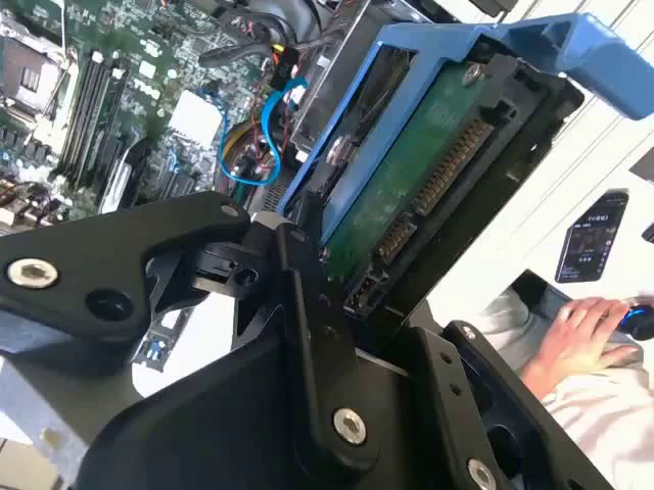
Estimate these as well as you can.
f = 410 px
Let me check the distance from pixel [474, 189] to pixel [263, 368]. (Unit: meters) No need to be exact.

About 0.06 m apart.

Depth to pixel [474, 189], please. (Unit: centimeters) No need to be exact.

It's roughly 10 cm from the lens.

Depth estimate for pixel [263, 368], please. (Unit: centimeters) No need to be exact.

Close to 8 cm.

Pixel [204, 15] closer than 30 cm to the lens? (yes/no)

no

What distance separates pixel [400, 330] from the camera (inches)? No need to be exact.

Looks like 4 in.

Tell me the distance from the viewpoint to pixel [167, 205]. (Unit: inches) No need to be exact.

Maybe 4 in.

